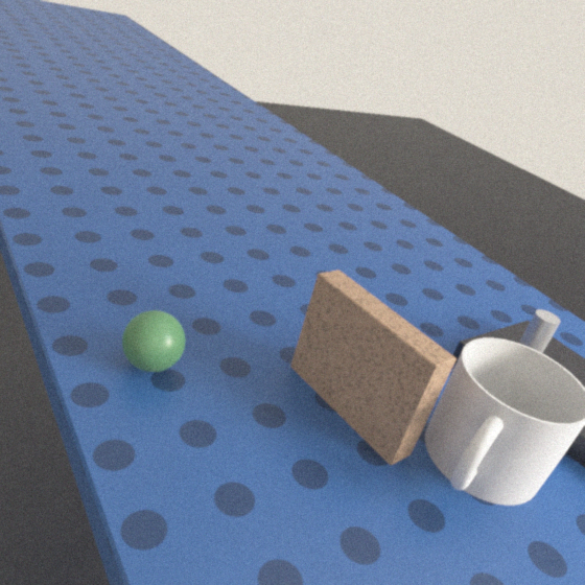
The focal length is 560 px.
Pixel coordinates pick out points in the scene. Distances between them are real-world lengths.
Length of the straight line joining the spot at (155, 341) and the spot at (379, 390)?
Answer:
15.2 cm
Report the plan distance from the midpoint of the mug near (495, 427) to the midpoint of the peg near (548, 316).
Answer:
12.4 cm
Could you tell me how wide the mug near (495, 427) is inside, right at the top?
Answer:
8.2 cm
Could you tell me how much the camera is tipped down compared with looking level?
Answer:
30°
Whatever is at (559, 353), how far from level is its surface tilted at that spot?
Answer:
0°
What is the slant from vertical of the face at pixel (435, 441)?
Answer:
2°
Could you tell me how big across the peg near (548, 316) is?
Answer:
2.0 cm
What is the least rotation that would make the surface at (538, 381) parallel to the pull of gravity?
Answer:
0°
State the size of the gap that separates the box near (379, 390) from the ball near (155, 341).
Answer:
8.5 cm
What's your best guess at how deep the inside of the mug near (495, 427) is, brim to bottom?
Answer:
7.1 cm
